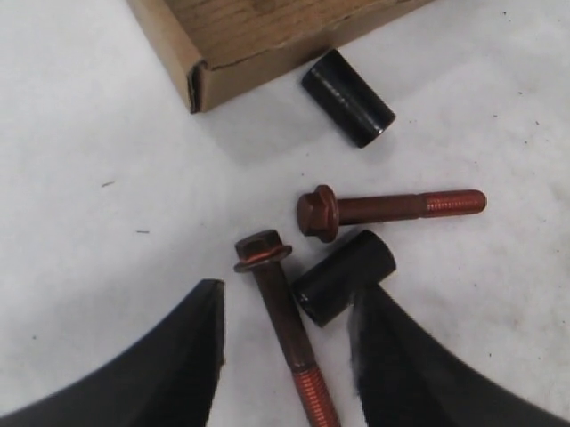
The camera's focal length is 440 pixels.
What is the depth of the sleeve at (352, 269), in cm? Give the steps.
Real size: about 3.6 cm
Opposite edges: (303, 308), (385, 244)
Apparent size = sqrt((385 - 303)^2 + (308 - 244)^2) = 104 px
Distance = focal length * real size / apparent size = 440 * 3.6 / 104 = 15.2 cm
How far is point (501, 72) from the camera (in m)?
0.189
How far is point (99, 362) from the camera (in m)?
0.142
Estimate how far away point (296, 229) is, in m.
0.161
